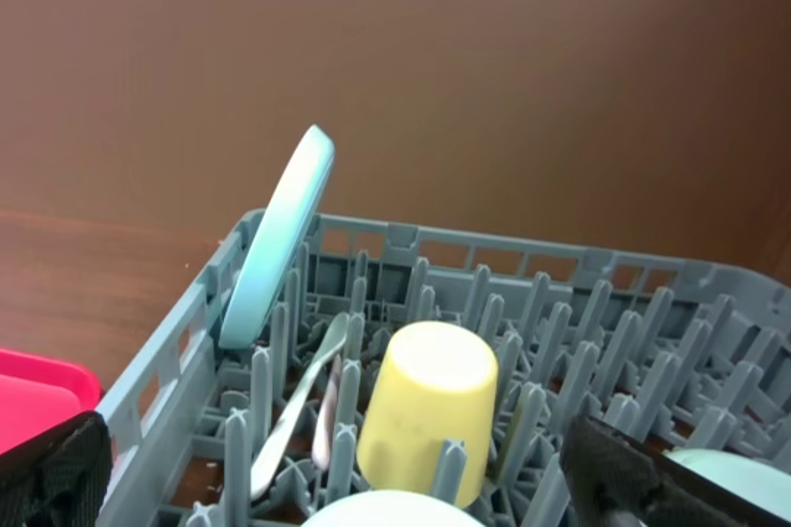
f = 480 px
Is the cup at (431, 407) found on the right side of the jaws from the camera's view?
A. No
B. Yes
B
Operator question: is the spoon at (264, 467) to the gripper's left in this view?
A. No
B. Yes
B
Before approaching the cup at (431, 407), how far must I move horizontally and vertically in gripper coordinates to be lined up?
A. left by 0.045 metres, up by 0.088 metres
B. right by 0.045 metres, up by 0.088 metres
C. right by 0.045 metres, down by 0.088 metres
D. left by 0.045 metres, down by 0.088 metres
C
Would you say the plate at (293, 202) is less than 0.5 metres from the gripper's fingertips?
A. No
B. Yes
B
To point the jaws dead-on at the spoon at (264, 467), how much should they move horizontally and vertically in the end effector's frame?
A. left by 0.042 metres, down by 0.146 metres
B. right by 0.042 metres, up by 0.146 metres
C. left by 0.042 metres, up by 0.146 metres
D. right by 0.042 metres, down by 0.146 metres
A
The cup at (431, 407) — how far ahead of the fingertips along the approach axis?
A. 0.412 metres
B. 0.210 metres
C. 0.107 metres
C
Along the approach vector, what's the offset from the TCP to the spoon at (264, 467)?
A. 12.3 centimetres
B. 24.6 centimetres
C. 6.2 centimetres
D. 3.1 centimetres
A
